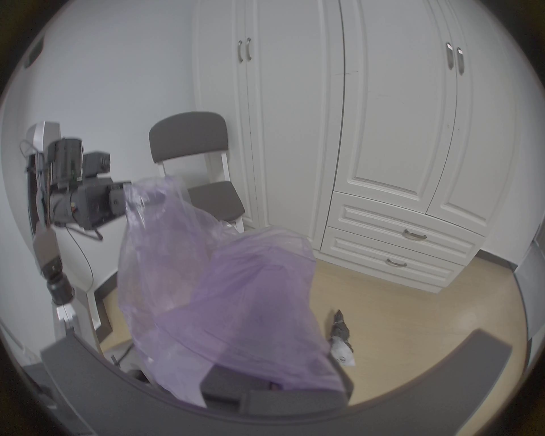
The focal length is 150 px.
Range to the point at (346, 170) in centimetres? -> 51.5
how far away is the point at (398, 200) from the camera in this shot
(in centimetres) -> 45.6
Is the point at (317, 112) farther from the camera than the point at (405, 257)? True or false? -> false
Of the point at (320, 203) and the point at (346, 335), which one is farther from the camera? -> point at (320, 203)
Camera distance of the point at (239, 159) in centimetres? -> 74.0
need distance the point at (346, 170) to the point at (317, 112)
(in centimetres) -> 24.1
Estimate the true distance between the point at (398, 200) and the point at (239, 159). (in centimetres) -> 75.8
